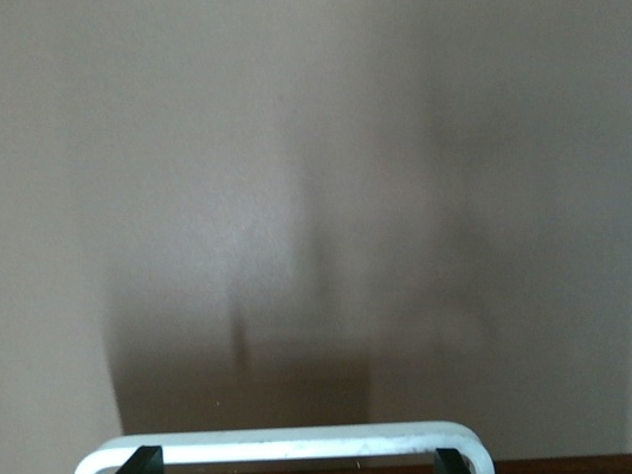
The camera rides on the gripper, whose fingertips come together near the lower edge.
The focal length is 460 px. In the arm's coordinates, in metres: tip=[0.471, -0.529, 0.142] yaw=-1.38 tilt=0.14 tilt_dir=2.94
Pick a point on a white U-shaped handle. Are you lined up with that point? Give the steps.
White U-shaped handle: at (376, 440)
Where the gripper would land: (305, 435)
Offset right in the image ≈ 0.028 m
Offset up in the image ≈ -0.002 m
Image right, in the arm's axes = (cos(yaw), sin(yaw)) = (cos(-1.38), sin(-1.38)) = (0.190, -0.982)
Image up, in the arm's axes = (-sin(yaw), cos(yaw)) = (0.982, 0.190)
Move = offset right × image right + offset up × image up = 0.028 × (0.190, -0.982) + (-0.002) × (0.982, 0.190) = (0.003, -0.028) m
Goal = tip + move = (0.471, -0.529) + (0.003, -0.028) = (0.474, -0.557) m
Distance to move = √(0.003² + (-0.028)²) = 0.028 m
Lined up (within 0.02 m)? 0.028 ≥ 0.02, so no
